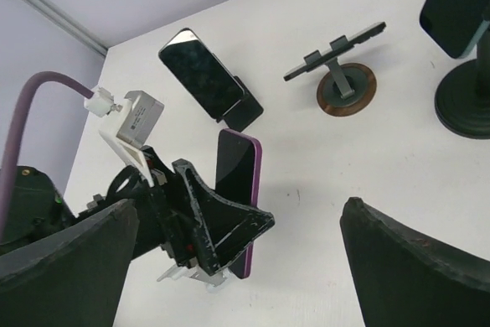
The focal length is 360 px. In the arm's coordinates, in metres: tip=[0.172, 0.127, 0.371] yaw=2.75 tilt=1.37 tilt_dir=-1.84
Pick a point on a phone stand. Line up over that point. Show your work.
Phone stand: at (487, 95)
Going straight down, the gripper lands at: (402, 293)
Offset right in the picture ~ 0.143 m
Offset up in the picture ~ 0.219 m
Picture right, in the arm's axes = (cos(yaw), sin(yaw)) = (cos(2.75), sin(2.75)) = (-0.924, 0.382)
Picture up, in the arm's axes = (-sin(yaw), cos(yaw)) = (-0.382, -0.924)
Move = offset right * picture right + offset up * picture up = 0.143 * (-0.924, 0.382) + 0.219 * (-0.382, -0.924) = (-0.216, -0.148) m
Goal = tip + move = (0.172, 0.127) + (-0.216, -0.148) = (-0.044, -0.021) m
Length of the move = sqrt((-0.216)**2 + (-0.148)**2) = 0.262 m
Lined up before the move (within 0.02 m)? 0.262 >= 0.02, so no
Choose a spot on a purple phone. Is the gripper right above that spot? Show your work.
Purple phone: at (239, 156)
Going straight down, the gripper lands at: (402, 293)
Offset right in the picture ~ -0.095 m
Offset up in the picture ~ 0.115 m
Picture right, in the arm's axes = (cos(yaw), sin(yaw)) = (cos(2.75), sin(2.75)) = (-0.924, 0.382)
Picture up, in the arm's axes = (-sin(yaw), cos(yaw)) = (-0.382, -0.924)
Move = offset right * picture right + offset up * picture up = -0.095 * (-0.924, 0.382) + 0.115 * (-0.382, -0.924) = (0.044, -0.143) m
Goal = tip + move = (0.172, 0.127) + (0.044, -0.143) = (0.216, -0.016) m
Length of the move = sqrt(0.044**2 + (-0.143)**2) = 0.150 m
Lined up (within 0.02 m)? 0.150 >= 0.02, so no
